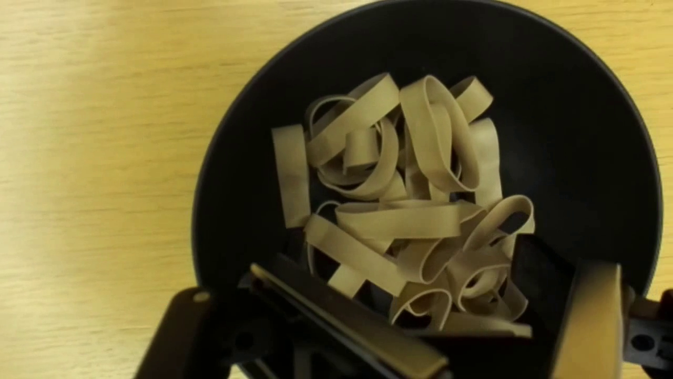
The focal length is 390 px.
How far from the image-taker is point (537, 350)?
0.090m

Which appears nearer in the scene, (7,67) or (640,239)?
(640,239)

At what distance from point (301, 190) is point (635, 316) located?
12.8cm

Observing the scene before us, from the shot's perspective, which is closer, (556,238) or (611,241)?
(611,241)

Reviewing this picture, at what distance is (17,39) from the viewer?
18.8cm

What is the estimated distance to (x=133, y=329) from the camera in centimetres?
21.5

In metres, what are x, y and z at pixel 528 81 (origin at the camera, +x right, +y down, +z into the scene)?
(0.081, -0.047, 0.165)

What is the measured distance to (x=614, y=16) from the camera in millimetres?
193

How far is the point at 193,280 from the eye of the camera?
21.2cm

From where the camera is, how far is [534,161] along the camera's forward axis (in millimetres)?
190

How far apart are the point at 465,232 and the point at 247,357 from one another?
122 mm

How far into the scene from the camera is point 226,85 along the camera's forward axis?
0.637 ft

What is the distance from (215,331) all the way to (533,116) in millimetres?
162

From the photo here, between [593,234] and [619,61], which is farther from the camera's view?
[619,61]

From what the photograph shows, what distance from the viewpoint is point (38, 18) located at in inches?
7.35

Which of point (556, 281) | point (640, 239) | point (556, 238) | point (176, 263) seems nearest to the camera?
point (556, 281)

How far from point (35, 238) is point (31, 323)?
4.9 cm

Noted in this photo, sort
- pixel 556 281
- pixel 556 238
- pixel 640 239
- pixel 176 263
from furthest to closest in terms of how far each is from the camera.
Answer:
1. pixel 176 263
2. pixel 556 238
3. pixel 640 239
4. pixel 556 281

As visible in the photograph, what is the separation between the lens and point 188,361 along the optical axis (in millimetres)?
81

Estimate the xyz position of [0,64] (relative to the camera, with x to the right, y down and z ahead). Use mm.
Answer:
(-166, -63, 190)

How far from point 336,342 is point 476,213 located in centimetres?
12.7

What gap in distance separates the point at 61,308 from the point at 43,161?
8.1 centimetres

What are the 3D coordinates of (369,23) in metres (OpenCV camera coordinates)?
(0.011, -0.059, 0.135)
